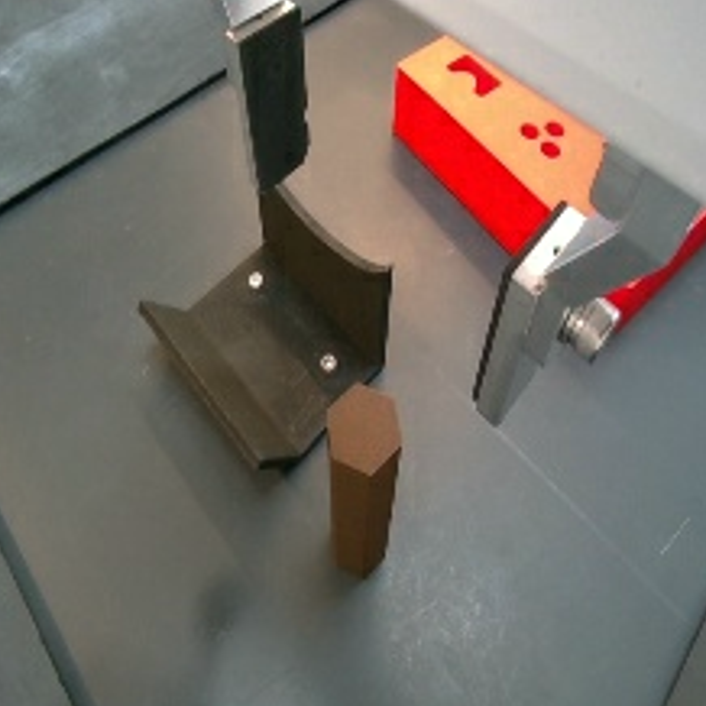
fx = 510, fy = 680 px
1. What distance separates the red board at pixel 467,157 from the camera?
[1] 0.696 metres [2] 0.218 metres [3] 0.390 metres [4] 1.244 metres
[3]
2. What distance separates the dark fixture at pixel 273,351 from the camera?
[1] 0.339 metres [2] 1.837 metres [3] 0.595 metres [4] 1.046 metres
[1]
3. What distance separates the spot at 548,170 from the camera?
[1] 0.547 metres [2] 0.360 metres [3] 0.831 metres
[2]
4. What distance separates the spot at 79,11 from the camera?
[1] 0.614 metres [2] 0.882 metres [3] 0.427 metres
[3]
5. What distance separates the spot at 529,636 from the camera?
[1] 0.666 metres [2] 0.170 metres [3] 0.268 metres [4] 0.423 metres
[3]
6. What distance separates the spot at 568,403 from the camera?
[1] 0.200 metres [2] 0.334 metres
[2]
